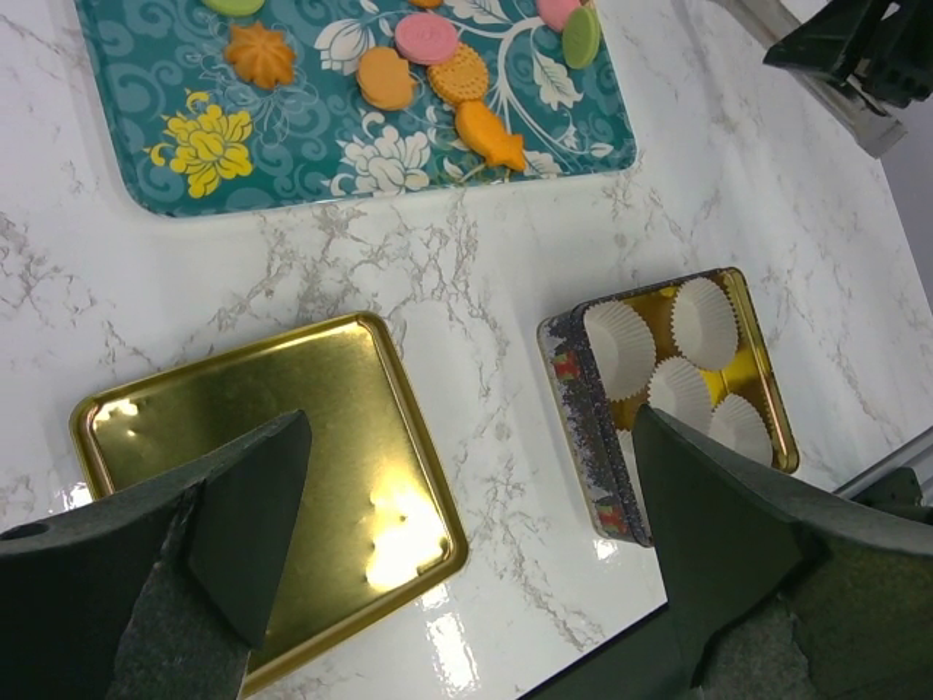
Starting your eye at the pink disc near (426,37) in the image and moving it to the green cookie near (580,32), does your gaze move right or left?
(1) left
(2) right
2
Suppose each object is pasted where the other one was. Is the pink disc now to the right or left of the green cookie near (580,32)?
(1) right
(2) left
1
